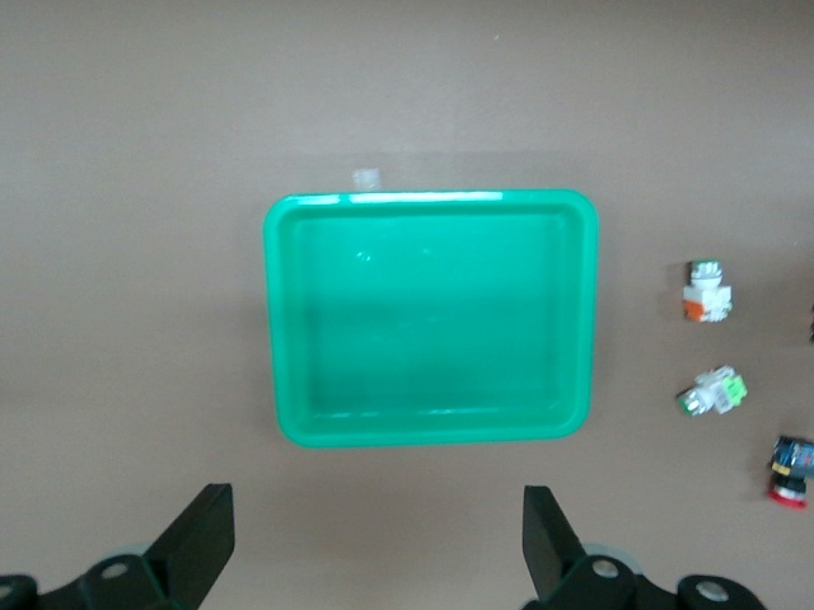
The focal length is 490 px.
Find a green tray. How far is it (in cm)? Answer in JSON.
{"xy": [434, 317], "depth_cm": 52.8}
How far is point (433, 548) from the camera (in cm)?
58.2
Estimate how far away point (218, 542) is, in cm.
13.9
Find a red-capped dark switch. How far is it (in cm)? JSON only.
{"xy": [790, 468], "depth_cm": 56.1}
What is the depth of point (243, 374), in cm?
53.3
